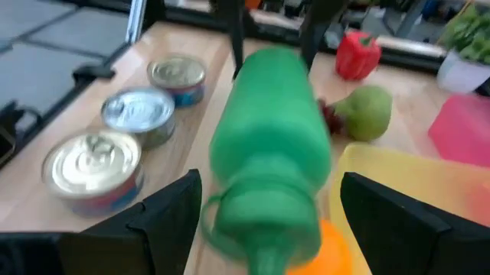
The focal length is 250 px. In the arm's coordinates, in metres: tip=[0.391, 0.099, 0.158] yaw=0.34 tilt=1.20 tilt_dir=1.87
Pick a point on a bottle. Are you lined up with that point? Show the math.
Bottle: pixel (269, 147)
Where the gripper would land if it went straight down: (270, 180)
Offset right in the picture ≈ -0.003 m
Offset up in the picture ≈ 0.004 m
Picture right, in the arm's axes = (cos(yaw), sin(yaw)) = (cos(0.34), sin(0.34)) = (0.943, 0.333)
Picture up, in the arm's axes = (-sin(yaw), cos(yaw)) = (-0.333, 0.943)
Move = offset right × picture right + offset up × picture up = -0.003 × (0.943, 0.333) + 0.004 × (-0.333, 0.943) = (-0.004, 0.003) m
New position = tip + move = (0.391, 0.099) + (-0.004, 0.003) = (0.387, 0.102) m
Length of the move = √((-0.004)² + 0.003²) = 0.005 m
Lined up (within 0.02 m)? 0.005 < 0.02, so yes
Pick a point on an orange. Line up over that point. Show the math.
Orange: pixel (332, 262)
Where the gripper would land if it went straight down: (270, 180)
Offset right in the picture ≈ 0.065 m
Offset up in the picture ≈ 0.006 m, after correcting for the viewing angle (in raw pixels, the point is below the landing spot)
Picture right, in the arm's axes = (cos(yaw), sin(yaw)) = (cos(0.34), sin(0.34)) = (0.943, 0.333)
Picture up, in the arm's axes = (-sin(yaw), cos(yaw)) = (-0.333, 0.943)
Move = offset right × picture right + offset up × picture up = 0.065 × (0.943, 0.333) + 0.006 × (-0.333, 0.943) = (0.059, 0.027) m
New position = tip + move = (0.391, 0.099) + (0.059, 0.027) = (0.450, 0.126) m
Length of the move = √(0.059² + 0.027²) = 0.065 m
Lined up to begin with (within 0.02 m)? 0.065 ≥ 0.02, so no
